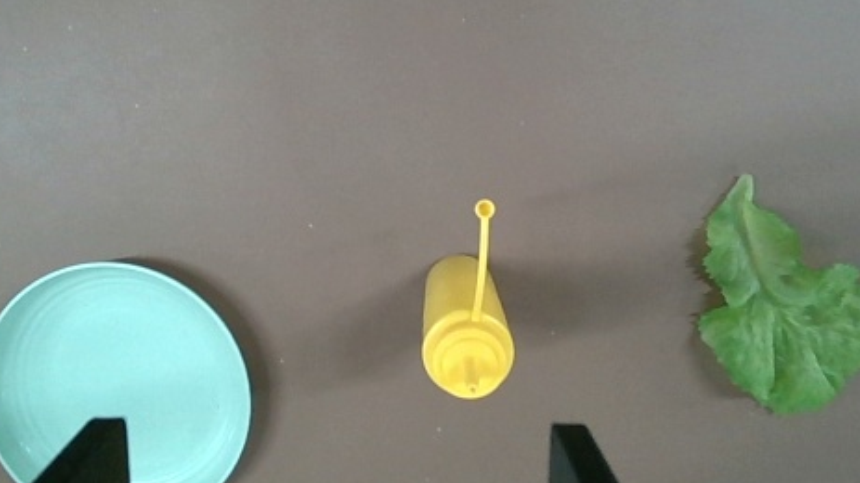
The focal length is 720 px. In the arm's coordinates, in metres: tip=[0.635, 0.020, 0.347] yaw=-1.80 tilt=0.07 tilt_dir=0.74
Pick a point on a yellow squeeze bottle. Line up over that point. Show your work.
Yellow squeeze bottle: at (469, 350)
Going straight down, the gripper lands at: (403, 224)
Error right in the image ≈ 0.038 m
Error up in the image ≈ -0.044 m
Image right, in the arm's axes = (cos(yaw), sin(yaw)) = (cos(-1.80), sin(-1.80)) = (-0.227, -0.974)
Image up, in the arm's axes = (-sin(yaw), cos(yaw)) = (0.974, -0.227)
Move = error right × image right + error up × image up = 0.038 × (-0.227, -0.974) + (-0.044) × (0.974, -0.227) = (-0.051, -0.027) m
Target = tip + move = (0.635, 0.020) + (-0.051, -0.027) = (0.584, -0.007) m
Length of the move = √((-0.051)² + (-0.027)²) = 0.058 m
Lined up before the move (within 0.02 m)? 0.058 ≥ 0.02, so no
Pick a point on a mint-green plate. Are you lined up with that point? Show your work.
Mint-green plate: at (104, 337)
Going straight down, the gripper lands at: (403, 224)
Error right in the image ≈ -0.221 m
Error up in the image ≈ -0.082 m
Image right, in the arm's axes = (cos(yaw), sin(yaw)) = (cos(-1.80), sin(-1.80)) = (-0.227, -0.974)
Image up, in the arm's axes = (-sin(yaw), cos(yaw)) = (0.974, -0.227)
Move = error right × image right + error up × image up = -0.221 × (-0.227, -0.974) + (-0.082) × (0.974, -0.227) = (-0.030, 0.234) m
Target = tip + move = (0.635, 0.020) + (-0.030, 0.234) = (0.605, 0.254) m
Length of the move = √((-0.030)² + 0.234²) = 0.236 m
Lined up (within 0.02 m)? 0.236 ≥ 0.02, so no
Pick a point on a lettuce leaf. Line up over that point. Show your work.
Lettuce leaf: at (799, 327)
Going straight down, the gripper lands at: (403, 224)
Error right in the image ≈ 0.275 m
Error up in the image ≈ -0.073 m
Image right, in the arm's axes = (cos(yaw), sin(yaw)) = (cos(-1.80), sin(-1.80)) = (-0.227, -0.974)
Image up, in the arm's axes = (-sin(yaw), cos(yaw)) = (0.974, -0.227)
Move = error right × image right + error up × image up = 0.275 × (-0.227, -0.974) + (-0.073) × (0.974, -0.227) = (-0.134, -0.251) m
Target = tip + move = (0.635, 0.020) + (-0.134, -0.251) = (0.501, -0.231) m
Length of the move = √((-0.134)² + (-0.251)²) = 0.285 m
Lined up before the move (within 0.02 m)? 0.285 ≥ 0.02, so no
